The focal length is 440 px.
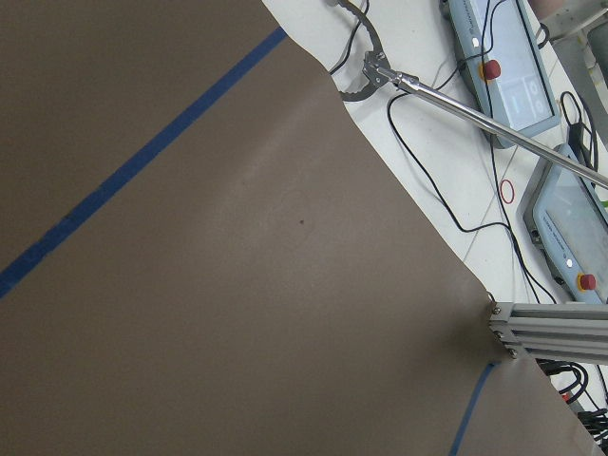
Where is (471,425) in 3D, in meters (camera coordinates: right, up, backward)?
(0.174, -0.203, -0.460)

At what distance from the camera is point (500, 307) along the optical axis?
49.0cm

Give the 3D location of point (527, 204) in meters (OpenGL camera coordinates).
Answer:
(0.397, 0.046, -0.785)

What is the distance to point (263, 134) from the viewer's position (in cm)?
35.6

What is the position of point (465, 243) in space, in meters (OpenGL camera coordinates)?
(0.245, -0.020, -0.670)

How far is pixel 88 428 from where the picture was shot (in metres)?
0.26

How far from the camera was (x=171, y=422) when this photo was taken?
0.29 metres

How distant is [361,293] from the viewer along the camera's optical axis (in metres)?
0.40

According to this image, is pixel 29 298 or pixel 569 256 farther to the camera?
pixel 569 256

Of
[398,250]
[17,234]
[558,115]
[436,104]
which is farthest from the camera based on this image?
[558,115]

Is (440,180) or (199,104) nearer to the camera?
(199,104)

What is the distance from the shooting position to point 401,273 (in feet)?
1.40

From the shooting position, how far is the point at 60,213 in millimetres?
265

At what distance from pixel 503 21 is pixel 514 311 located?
0.54m

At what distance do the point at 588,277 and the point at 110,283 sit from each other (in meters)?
0.81

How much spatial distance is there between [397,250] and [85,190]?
10.93 inches

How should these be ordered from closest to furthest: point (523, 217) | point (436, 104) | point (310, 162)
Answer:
point (310, 162)
point (436, 104)
point (523, 217)

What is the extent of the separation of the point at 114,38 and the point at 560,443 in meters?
0.66

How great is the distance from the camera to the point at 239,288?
0.33 metres

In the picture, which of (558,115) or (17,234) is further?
(558,115)

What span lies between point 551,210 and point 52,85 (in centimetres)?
78.2

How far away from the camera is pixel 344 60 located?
56.8cm

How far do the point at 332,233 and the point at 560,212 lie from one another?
0.60 m
